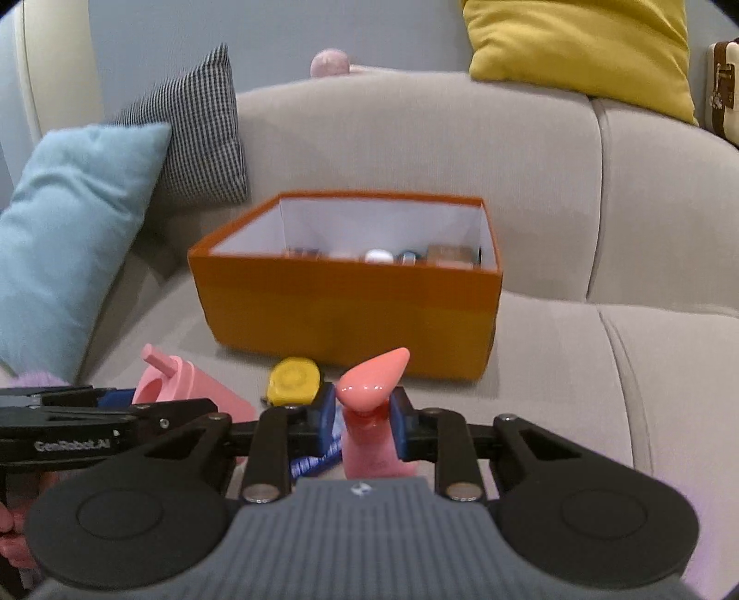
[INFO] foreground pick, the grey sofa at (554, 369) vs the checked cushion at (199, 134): The grey sofa
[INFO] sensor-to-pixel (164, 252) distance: 0.582 metres
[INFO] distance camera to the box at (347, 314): 0.288 metres
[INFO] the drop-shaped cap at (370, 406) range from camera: 0.118 metres
